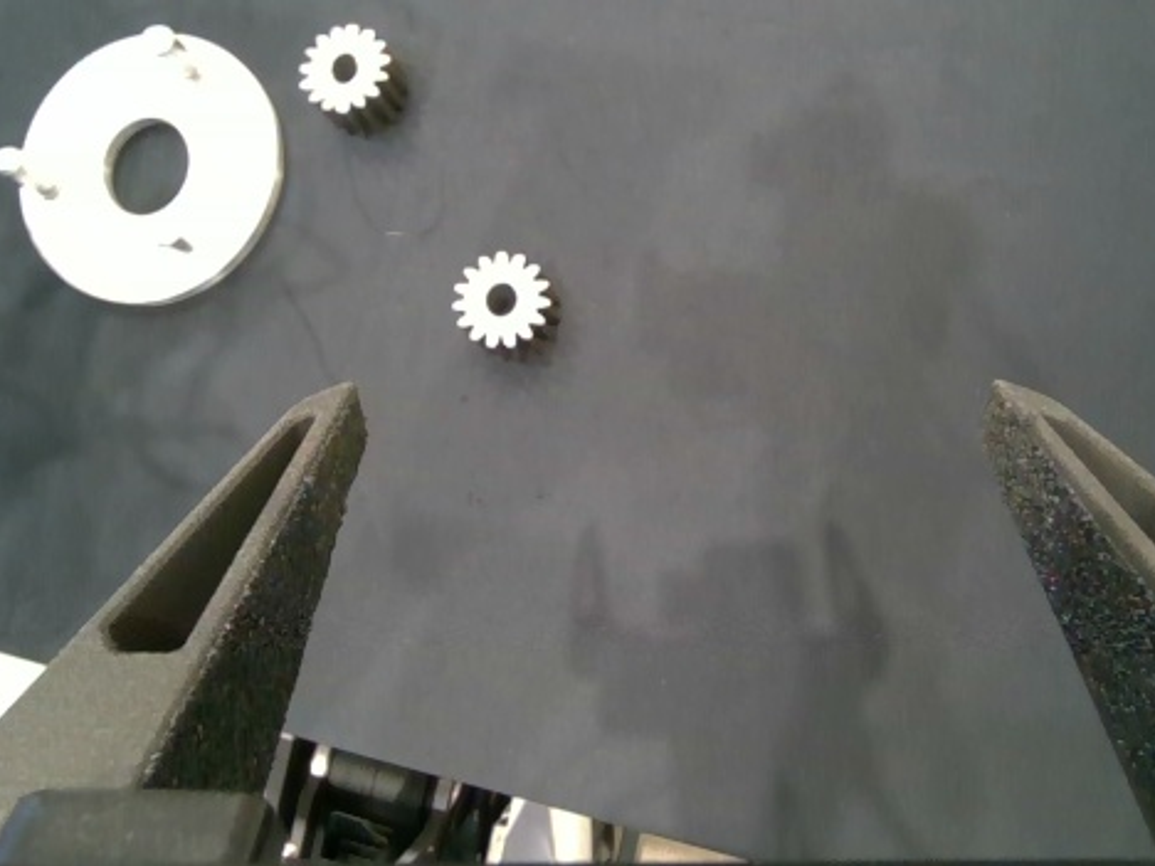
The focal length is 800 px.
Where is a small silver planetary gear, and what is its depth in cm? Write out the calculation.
Location: (354, 85)
Edge pixels: (326, 114), (384, 46)
Size in the image = sqrt((384 - 326)^2 + (114 - 46)^2) = 89 px
True size: about 4.0 cm
Distance = focal length * true size / size in the image = 800 * 4.0 / 89 = 36.0 cm
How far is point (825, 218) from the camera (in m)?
0.349
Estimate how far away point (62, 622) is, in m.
0.385
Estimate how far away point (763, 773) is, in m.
0.331
